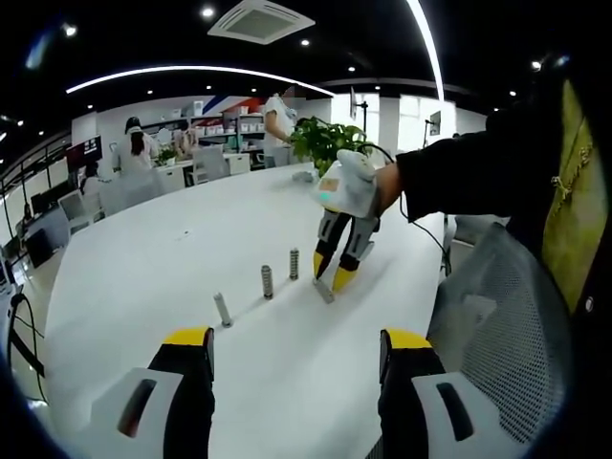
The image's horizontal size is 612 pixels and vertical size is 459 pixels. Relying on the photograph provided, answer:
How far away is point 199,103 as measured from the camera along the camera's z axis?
157.23 inches

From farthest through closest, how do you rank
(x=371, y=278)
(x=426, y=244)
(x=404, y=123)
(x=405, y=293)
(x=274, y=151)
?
(x=404, y=123), (x=274, y=151), (x=426, y=244), (x=371, y=278), (x=405, y=293)

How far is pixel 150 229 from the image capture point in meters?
0.534

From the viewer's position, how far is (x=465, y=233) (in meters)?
1.008

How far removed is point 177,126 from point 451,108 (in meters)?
6.778

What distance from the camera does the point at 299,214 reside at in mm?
625

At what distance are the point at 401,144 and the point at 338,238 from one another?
542.0cm

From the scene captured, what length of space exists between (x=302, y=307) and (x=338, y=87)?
6.170 m

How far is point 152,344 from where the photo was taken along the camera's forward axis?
0.658 ft

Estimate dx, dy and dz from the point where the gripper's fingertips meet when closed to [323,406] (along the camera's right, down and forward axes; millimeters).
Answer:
(20, 121, 43)

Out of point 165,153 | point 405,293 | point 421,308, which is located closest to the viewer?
point 421,308

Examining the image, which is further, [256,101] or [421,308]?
[256,101]

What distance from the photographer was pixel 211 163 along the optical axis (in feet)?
7.506

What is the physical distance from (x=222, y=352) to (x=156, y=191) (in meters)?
1.224

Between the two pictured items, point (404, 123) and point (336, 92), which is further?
point (336, 92)

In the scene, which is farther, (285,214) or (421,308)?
(285,214)

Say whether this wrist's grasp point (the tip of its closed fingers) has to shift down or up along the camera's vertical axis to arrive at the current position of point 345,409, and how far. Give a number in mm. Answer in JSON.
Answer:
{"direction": "down", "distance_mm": 124}

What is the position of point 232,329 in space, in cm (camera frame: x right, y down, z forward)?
(-9.5, 12.7, 25.0)

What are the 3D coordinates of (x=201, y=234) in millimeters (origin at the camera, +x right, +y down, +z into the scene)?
(-270, -9, 500)

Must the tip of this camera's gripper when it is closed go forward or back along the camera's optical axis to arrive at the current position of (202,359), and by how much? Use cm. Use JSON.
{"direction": "back", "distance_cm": 4.4}

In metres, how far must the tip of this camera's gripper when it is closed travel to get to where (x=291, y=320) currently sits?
0.167

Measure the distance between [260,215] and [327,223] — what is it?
1.150 feet

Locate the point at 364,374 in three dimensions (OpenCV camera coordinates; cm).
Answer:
(7.5, 16.1, 19.2)

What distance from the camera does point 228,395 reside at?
0.537ft

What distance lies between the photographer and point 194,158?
2474 mm

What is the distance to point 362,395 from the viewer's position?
0.167 m

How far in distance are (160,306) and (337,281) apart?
0.984ft
